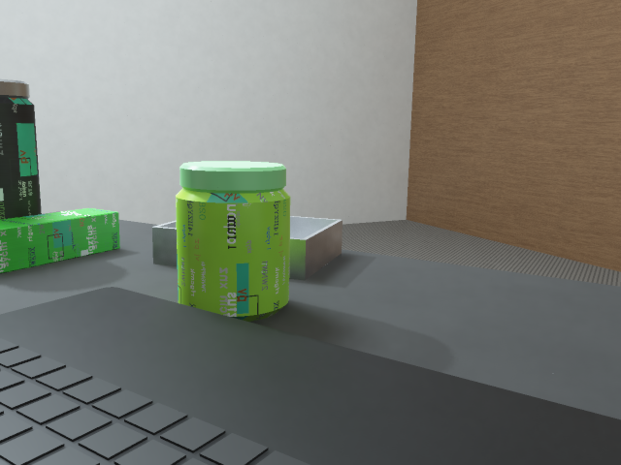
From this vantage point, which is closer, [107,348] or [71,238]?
[107,348]

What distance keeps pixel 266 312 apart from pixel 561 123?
349.5cm

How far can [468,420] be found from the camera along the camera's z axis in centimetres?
21.5

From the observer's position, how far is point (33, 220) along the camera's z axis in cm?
48.9

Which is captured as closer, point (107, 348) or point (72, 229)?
point (107, 348)

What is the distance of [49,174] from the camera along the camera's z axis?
11.365ft

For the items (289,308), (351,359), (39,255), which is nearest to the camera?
(351,359)

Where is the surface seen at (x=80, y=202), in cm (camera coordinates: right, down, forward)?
(-143.5, -18.4, 357.2)

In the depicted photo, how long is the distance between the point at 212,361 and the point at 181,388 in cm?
2.9

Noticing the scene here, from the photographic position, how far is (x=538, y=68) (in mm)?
3539

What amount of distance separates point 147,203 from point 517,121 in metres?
2.46

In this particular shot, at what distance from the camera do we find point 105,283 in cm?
43.2

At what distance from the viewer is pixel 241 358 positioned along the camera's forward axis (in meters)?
0.27

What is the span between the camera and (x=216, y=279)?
1.118ft

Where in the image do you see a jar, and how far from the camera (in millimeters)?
[233, 237], 336 millimeters

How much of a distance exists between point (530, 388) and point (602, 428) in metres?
0.06

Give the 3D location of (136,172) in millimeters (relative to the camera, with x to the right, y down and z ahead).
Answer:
(-1124, -385, 3702)

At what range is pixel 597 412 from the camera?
0.816 feet
